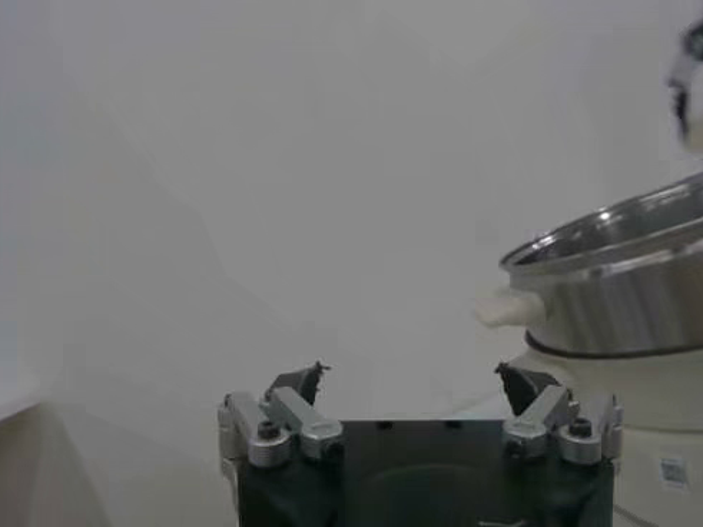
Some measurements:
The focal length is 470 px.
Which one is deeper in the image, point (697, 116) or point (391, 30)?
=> Point (391, 30)
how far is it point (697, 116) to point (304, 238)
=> 0.504 meters
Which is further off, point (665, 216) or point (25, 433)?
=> Point (25, 433)
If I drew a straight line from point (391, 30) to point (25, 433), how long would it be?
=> 0.767 meters
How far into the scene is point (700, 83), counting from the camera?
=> 0.491 meters
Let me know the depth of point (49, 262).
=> 0.681 meters
